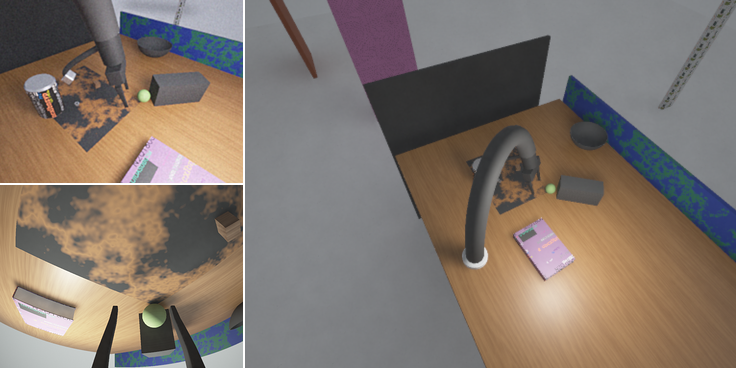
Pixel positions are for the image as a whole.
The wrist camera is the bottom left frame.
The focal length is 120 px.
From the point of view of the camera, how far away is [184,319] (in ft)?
0.96

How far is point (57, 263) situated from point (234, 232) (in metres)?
0.20

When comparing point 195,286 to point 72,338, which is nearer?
point 195,286

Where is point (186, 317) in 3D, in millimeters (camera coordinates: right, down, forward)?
(172, 109, 283)

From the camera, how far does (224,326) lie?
1.246ft

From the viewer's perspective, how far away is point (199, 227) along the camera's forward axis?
10.2 centimetres

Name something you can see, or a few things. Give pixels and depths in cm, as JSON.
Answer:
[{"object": "book", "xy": [43, 311], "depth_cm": 19.6}, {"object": "ball", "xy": [154, 315], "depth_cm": 18.6}, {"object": "cube", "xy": [228, 226], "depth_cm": 7.6}, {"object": "block", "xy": [156, 338], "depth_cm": 20.4}]

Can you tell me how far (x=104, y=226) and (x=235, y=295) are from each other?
32.9 centimetres

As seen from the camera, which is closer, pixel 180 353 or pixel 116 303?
pixel 116 303

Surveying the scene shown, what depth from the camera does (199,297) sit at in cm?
20.5

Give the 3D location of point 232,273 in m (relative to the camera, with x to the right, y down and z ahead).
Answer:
(0.192, -0.005, 0.152)

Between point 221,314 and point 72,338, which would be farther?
point 72,338

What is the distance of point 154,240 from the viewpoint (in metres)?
0.12

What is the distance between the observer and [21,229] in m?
0.10

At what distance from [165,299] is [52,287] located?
0.20 meters

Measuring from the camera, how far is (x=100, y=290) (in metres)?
0.19

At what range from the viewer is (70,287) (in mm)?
181

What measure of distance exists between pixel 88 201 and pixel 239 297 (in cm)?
38.9
